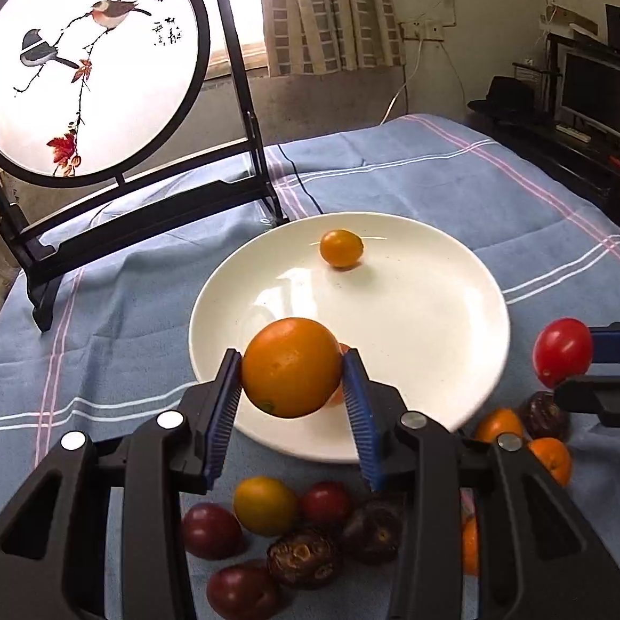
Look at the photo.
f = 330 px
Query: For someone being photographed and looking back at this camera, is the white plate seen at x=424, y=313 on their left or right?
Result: left
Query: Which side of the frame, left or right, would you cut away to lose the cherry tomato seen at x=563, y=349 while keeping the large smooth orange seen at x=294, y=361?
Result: right
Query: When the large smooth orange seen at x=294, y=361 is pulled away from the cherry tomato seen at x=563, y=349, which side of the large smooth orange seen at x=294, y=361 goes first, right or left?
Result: left
